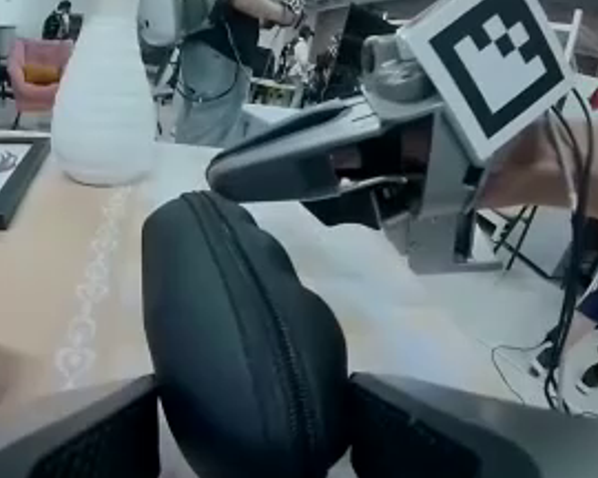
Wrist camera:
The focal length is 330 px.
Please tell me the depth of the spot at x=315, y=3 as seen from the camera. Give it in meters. Around 4.514 m.
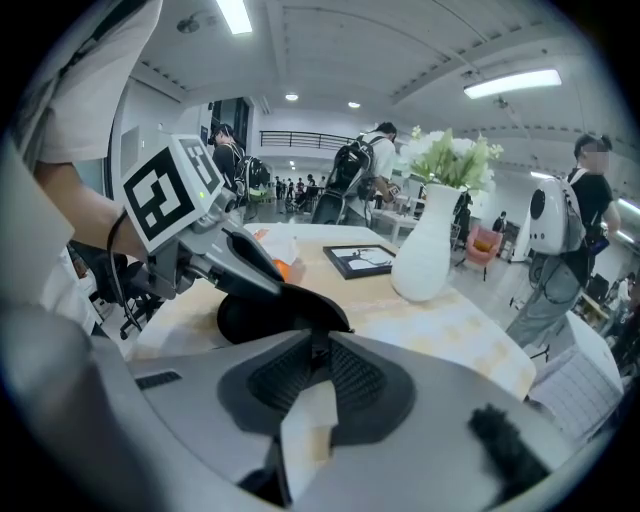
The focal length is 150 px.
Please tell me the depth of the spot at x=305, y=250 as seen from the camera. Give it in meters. Around 0.427 m.
